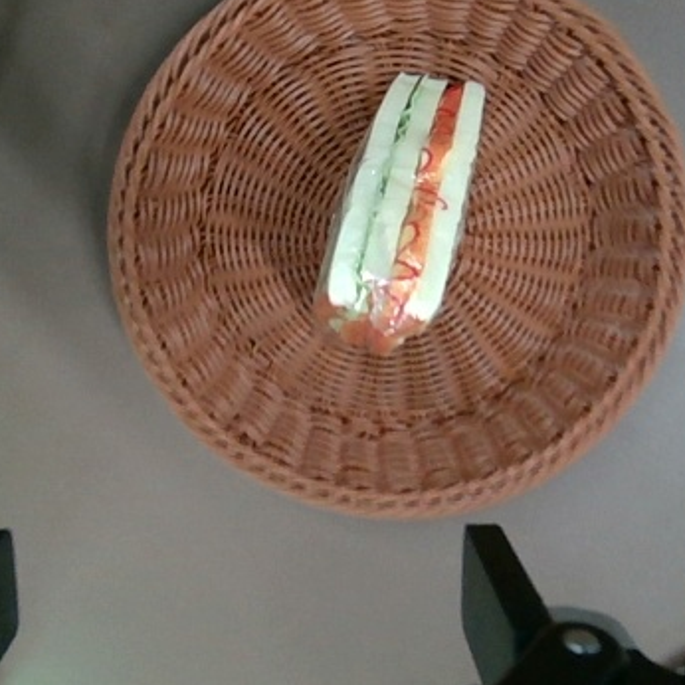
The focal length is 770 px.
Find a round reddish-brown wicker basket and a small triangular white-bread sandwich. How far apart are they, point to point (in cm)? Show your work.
Round reddish-brown wicker basket: at (571, 371), depth ≈ 42.0 cm
Small triangular white-bread sandwich: at (402, 210), depth ≈ 34.0 cm
Offset in the image plane ≈ 12.7 cm
Depth offset = 42.0 - 34.0 = 8.0 cm
Distance = √(offset in the image plane² + depth offset²) = √(12.7² + 8.0²) = 15.0 cm
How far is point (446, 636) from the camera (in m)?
0.487
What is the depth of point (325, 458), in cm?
42.6
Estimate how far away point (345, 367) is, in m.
0.443
